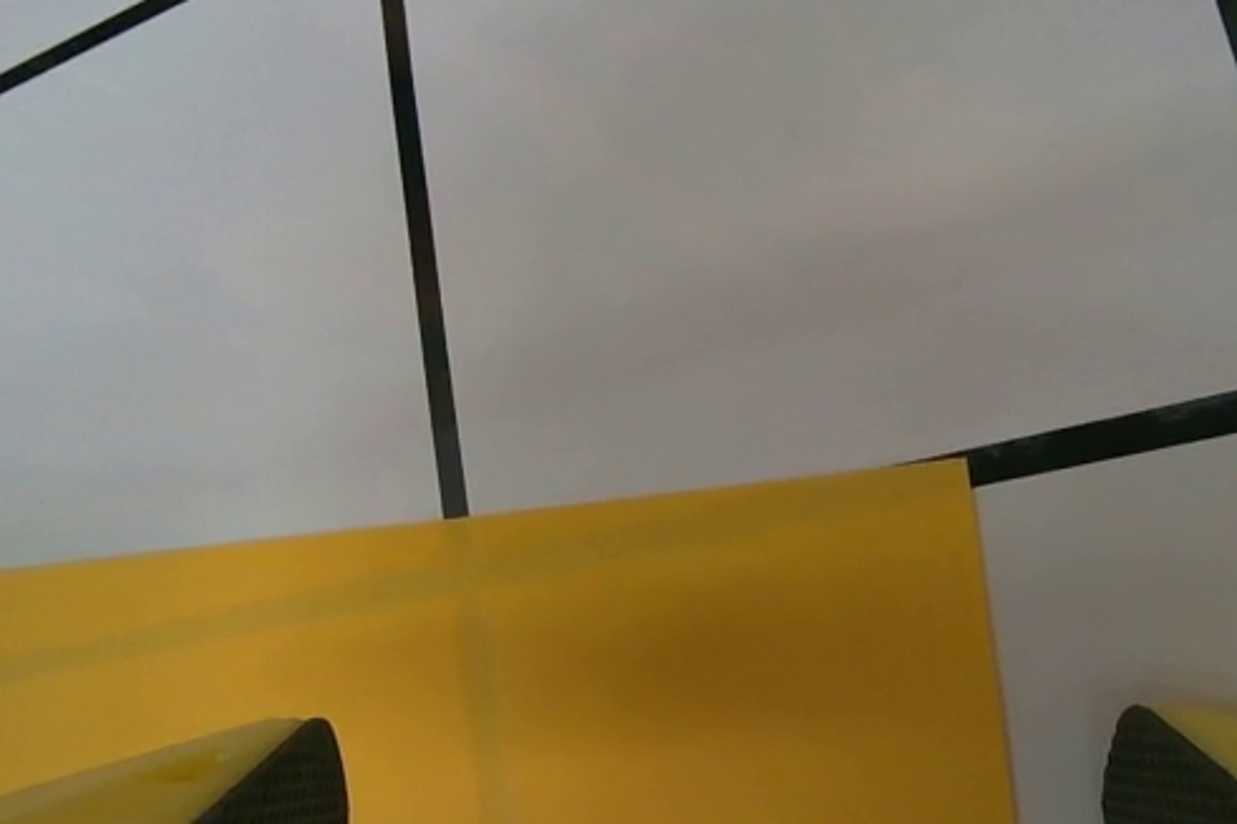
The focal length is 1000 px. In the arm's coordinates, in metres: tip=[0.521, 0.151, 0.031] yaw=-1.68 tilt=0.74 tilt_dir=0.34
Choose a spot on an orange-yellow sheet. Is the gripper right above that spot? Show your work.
Orange-yellow sheet: pixel (678, 742)
Where the gripper would land: (777, 742)
Offset right in the picture ≈ -0.012 m
Offset up in the picture ≈ 0.000 m
Picture right, in the arm's axes = (cos(yaw), sin(yaw)) = (cos(-1.68), sin(-1.68)) = (-0.109, -0.994)
Picture up, in the arm's axes = (-sin(yaw), cos(yaw)) = (0.994, -0.109)
Move = offset right · picture right + offset up · picture up = -0.012 · (-0.109, -0.994) + 0.000 · (0.994, -0.109) = (0.001, 0.012) m
Goal = tip + move = (0.521, 0.151) + (0.001, 0.012) = (0.522, 0.163) m
Distance to move = √(0.001² + 0.012²) = 0.012 m
Lined up (within 0.02 m)? 0.012 < 0.02, so yes
